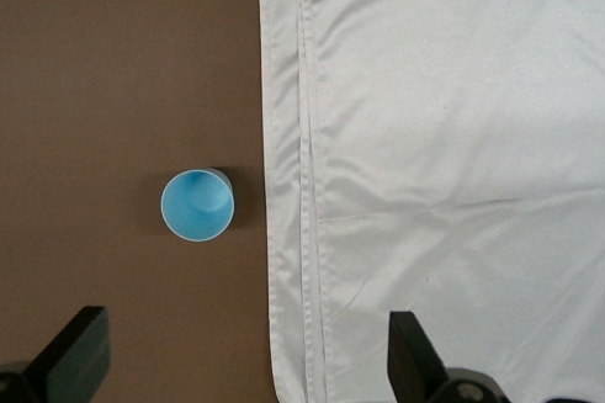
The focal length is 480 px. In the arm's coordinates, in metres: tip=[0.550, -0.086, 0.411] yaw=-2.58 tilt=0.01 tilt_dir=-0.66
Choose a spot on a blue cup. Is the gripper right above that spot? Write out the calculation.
Blue cup: at (197, 202)
Going straight down, the gripper lands at: (272, 175)
Gap right in the picture ~ -0.092 m
Gap up in the picture ~ -0.032 m
Picture right, in the arm's axes = (cos(yaw), sin(yaw)) = (cos(-2.58), sin(-2.58)) = (-0.846, -0.533)
Picture up, in the arm's axes = (-sin(yaw), cos(yaw)) = (0.533, -0.846)
Move = gap right * picture right + gap up * picture up = -0.092 * (-0.846, -0.533) + (-0.032) * (0.533, -0.846) = (0.061, 0.076) m
Target = tip + move = (0.550, -0.086) + (0.061, 0.076) = (0.611, -0.010) m
Length of the move = sqrt(0.061**2 + 0.076**2) = 0.097 m
Lined up (within 0.02 m)? 0.097 >= 0.02, so no
